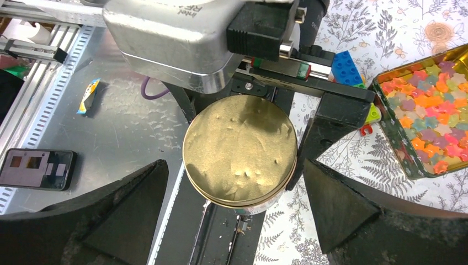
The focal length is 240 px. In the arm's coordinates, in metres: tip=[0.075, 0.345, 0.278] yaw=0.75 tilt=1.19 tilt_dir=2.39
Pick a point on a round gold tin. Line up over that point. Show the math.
Round gold tin: pixel (239, 149)
Where the gripper would land: (238, 168)
Offset right in the picture ≈ 0.001 m
Offset up in the picture ≈ 0.014 m
Picture right, in the arm's axes = (cos(yaw), sin(yaw)) = (cos(0.75), sin(0.75)) = (0.732, 0.682)
Picture up, in the arm's axes = (-sin(yaw), cos(yaw)) = (-0.682, 0.732)
Move = offset right × picture right + offset up × picture up = 0.001 × (0.732, 0.682) + 0.014 × (-0.682, 0.732) = (-0.009, 0.011) m
Target = tip + move = (0.075, 0.345) + (-0.009, 0.011) = (0.066, 0.356) m
Length of the move = √((-0.009)² + 0.011²) = 0.014 m
Lined up already (within 0.02 m)? 0.014 < 0.02, so yes
